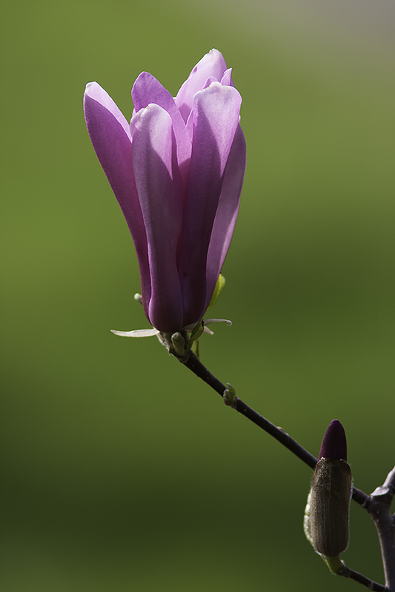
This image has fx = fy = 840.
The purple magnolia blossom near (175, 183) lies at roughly 10.8 inches from the camera.
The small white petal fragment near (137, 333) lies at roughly 11.4 inches from the camera.
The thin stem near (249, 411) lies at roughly 10.9 inches from the camera.
